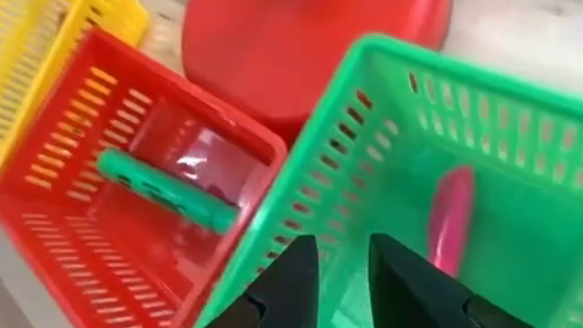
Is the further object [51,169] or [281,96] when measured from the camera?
[51,169]

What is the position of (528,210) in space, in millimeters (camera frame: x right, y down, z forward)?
(93, 18, 179)

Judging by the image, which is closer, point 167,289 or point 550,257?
point 550,257

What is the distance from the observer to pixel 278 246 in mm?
181

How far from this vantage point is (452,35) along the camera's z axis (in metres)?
0.22

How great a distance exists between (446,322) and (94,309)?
185 mm

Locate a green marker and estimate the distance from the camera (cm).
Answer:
(167, 190), 24.6 cm

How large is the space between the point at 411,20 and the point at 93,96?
0.18m

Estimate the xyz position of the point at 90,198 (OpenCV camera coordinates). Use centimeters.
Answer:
(-12.3, 2.1, 28.8)

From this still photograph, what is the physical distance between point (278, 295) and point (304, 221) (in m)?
0.11

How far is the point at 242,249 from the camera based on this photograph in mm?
170

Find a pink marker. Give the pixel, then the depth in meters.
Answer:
(450, 237), 0.183 meters

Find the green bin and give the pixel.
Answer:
[511, 172]

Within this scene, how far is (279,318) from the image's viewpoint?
0.07m

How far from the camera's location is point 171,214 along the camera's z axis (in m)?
0.26

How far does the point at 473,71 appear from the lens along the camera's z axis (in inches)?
5.84

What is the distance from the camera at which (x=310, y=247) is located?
95 mm

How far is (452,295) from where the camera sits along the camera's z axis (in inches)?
2.83

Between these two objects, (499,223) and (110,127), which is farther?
(110,127)

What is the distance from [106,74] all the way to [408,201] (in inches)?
7.15
